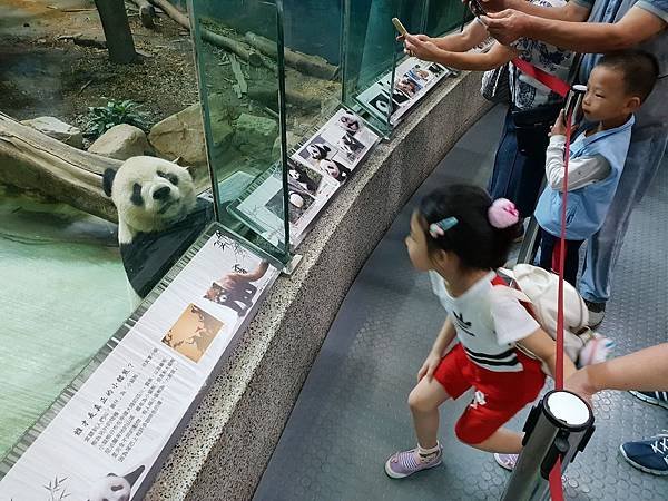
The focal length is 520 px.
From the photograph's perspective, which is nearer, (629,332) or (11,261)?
(11,261)

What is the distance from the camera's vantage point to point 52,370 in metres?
1.09

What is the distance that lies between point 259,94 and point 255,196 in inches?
13.0

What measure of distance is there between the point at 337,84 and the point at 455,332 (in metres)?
1.55

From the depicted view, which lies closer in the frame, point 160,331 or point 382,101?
point 160,331

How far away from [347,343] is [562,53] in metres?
1.26

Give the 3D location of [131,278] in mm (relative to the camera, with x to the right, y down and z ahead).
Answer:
(-496, 70, 1282)

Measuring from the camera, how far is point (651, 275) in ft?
8.11

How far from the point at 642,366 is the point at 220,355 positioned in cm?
92

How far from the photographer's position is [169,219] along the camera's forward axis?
1.37m

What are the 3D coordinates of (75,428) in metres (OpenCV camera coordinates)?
(-0.50, 0.34, 1.00)

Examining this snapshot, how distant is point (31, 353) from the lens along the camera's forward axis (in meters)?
1.09

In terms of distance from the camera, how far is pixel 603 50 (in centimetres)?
138

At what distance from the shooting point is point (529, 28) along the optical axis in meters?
1.39

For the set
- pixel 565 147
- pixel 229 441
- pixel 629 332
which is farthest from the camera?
pixel 629 332

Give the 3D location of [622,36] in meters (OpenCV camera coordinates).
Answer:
(0.74, -0.55, 1.33)

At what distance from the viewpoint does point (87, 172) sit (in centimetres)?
121

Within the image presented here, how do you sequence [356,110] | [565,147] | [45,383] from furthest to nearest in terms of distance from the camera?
[356,110] → [565,147] → [45,383]

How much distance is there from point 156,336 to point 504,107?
12.9 feet

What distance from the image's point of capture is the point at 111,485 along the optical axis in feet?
3.22

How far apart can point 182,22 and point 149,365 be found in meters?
0.86

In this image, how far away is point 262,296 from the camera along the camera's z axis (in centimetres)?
152

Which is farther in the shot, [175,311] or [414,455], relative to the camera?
[414,455]
